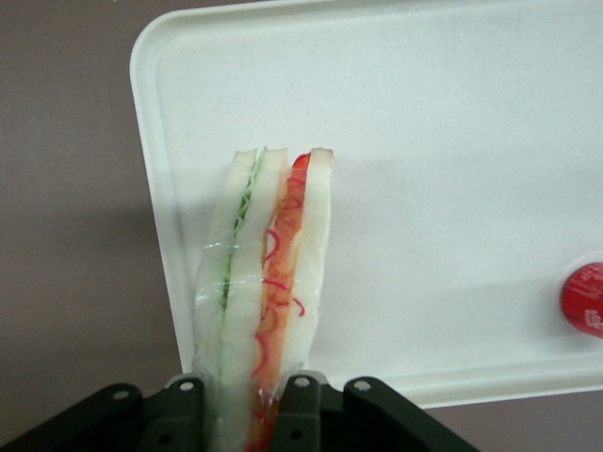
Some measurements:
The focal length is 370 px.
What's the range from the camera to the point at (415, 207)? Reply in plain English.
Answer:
24.1 cm from the camera.
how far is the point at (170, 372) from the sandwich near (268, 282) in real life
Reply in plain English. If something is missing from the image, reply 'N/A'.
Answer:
Just about 17.6 cm.
